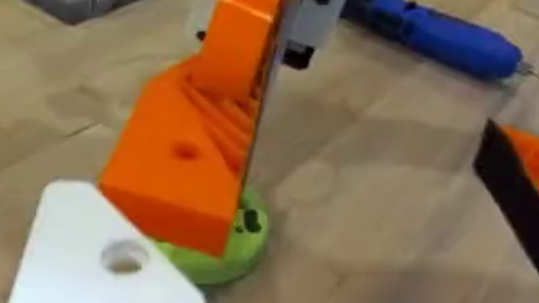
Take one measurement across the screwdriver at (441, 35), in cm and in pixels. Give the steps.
Real size ≈ 4.3 cm
Opposite edges: (432, 58), (449, 17)
Size in pixels = sqrt((449 - 432)^2 + (58 - 17)^2) = 44 px
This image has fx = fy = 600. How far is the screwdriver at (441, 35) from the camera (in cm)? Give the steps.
Distance from the camera = focal length * real size / size in pixels = 600 * 4.3 / 44 = 58.6 cm
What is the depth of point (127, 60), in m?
0.53
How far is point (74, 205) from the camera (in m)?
0.12
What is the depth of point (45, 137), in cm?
42.8
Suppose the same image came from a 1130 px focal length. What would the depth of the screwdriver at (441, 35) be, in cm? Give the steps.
Distance from the camera = focal length * real size / size in pixels = 1130 * 4.3 / 44 = 110.4 cm
